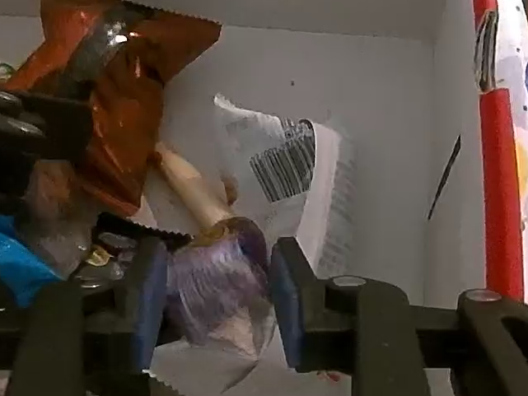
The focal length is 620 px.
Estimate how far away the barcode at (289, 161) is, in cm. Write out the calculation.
Physical size ≈ 2.4 cm
Edges: (256, 178), (313, 150)
Size in pixels = √((313 - 256)² + (178 - 150)²) = 64 px
Distance from the camera = focal length × physical size / size in pixels = 620 × 2.4 / 64 = 23.2 cm
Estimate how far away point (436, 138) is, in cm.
24.5
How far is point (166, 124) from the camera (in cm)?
27.9
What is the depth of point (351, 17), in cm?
28.8
